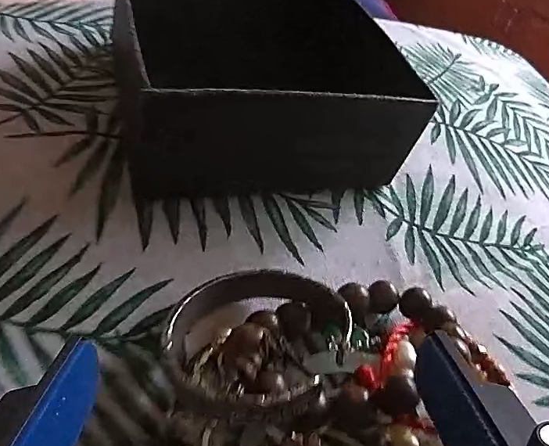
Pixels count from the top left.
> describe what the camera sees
An open black box sits on a leaf-print cloth behind a pile of beaded jewellery and a metal bangle, with blue gripper fingers at the lower edges.
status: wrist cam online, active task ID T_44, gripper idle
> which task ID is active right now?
The active task ID is T_44.
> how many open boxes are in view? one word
One
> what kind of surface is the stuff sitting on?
It's all on a white cloth printed with green palm-style leaves.
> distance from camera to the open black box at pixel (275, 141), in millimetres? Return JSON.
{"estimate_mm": 184}
